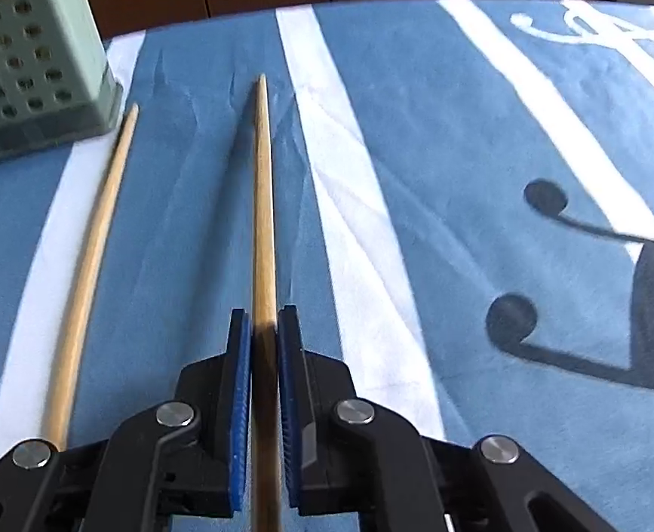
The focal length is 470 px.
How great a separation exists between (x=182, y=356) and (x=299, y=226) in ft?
0.24

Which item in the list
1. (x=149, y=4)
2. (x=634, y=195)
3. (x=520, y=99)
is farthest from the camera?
(x=149, y=4)

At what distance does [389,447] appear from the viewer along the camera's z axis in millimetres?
75

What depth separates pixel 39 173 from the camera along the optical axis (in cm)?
22.5

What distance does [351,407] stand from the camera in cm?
8.5

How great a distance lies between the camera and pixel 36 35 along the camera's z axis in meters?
0.18

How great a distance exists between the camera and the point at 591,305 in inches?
6.58

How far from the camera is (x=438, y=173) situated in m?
0.21

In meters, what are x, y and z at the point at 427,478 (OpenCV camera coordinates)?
(0.017, 0.034, 0.068)

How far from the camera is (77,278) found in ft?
0.60

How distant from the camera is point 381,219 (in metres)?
0.20

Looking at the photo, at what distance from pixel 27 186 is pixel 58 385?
0.13 meters

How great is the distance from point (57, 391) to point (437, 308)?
145 mm

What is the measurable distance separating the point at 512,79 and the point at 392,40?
3.46 inches

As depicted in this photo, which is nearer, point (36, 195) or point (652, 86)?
point (36, 195)

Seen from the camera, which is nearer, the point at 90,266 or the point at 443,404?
the point at 443,404

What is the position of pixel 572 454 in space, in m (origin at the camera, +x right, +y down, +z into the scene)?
(0.085, 0.066, 0.134)

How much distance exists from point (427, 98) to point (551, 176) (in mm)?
85

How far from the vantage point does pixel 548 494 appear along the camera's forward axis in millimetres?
63

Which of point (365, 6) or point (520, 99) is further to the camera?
point (365, 6)

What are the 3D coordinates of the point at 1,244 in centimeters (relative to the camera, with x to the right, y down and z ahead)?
(-16.4, -0.6, 19.4)

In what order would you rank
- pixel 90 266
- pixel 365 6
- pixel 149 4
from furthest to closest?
pixel 149 4, pixel 365 6, pixel 90 266

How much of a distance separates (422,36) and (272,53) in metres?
0.11
